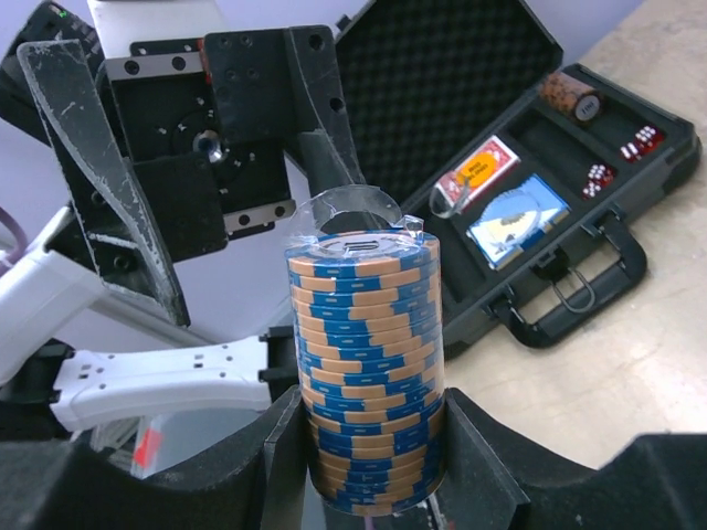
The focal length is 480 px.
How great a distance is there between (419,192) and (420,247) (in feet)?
1.726

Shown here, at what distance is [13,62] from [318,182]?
0.556 feet

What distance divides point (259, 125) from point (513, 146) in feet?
1.260

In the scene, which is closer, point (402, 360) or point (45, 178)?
point (402, 360)

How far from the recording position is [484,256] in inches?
19.04

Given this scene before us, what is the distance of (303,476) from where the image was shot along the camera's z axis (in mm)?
111

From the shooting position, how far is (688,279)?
1.256 feet

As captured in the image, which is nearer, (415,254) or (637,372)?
(415,254)

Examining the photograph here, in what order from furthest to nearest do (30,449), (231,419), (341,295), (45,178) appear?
1. (231,419)
2. (45,178)
3. (341,295)
4. (30,449)

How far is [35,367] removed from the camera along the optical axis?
46.1cm

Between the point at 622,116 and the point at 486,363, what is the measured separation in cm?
29.0

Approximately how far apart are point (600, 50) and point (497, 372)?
0.442m

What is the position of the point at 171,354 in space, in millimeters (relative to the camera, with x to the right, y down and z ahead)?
(-181, 90, 489)

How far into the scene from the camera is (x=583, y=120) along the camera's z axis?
1.637ft

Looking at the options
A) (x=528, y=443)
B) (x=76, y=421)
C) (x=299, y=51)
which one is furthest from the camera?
(x=76, y=421)

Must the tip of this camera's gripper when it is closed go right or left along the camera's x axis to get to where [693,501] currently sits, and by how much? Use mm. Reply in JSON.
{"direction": "right", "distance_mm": 16}

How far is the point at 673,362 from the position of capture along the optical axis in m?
0.361

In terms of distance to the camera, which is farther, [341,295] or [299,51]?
[299,51]

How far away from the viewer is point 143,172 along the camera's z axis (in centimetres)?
22.5

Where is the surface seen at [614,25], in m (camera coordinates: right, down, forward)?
(0.348, -0.319, 0.615)

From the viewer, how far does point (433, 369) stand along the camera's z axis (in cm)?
11.8

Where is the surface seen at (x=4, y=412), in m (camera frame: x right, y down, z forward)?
(-0.302, 0.128, 0.431)

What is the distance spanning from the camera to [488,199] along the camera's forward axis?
0.523 meters

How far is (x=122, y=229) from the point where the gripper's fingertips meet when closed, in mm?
137

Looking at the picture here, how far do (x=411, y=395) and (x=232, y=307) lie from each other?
75.5 centimetres

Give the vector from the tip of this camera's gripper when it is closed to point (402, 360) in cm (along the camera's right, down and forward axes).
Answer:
(0.4, -1.5, -3.4)

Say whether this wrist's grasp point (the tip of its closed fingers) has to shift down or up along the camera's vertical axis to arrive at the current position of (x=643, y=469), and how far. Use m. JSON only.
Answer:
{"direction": "up", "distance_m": 0.021}
